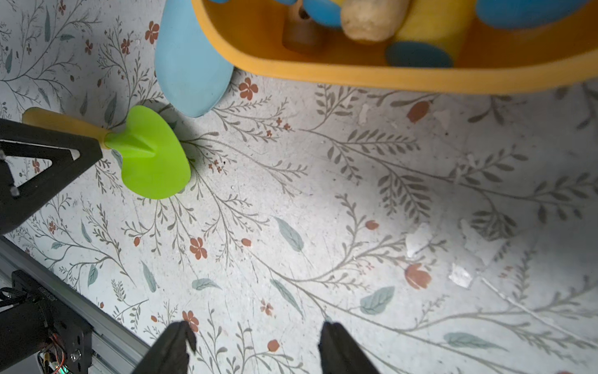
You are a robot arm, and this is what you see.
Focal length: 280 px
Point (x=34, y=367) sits 15.2 inches from the camera.
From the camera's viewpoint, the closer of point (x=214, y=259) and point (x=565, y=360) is point (x=565, y=360).
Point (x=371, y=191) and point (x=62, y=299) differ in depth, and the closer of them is point (x=371, y=191).
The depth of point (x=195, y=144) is 8.2 inches.
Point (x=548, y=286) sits 5.6 inches from the camera.
